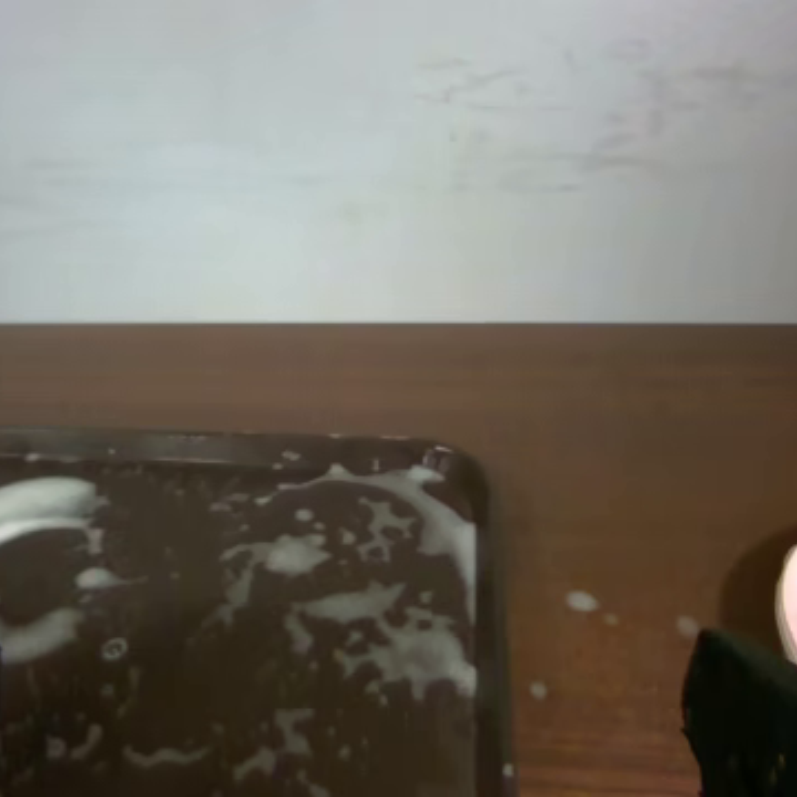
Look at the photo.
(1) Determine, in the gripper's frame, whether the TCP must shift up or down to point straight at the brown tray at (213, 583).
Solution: down
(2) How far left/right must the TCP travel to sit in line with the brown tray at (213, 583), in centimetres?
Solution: left 6.2
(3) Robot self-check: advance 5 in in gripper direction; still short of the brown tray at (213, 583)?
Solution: Yes
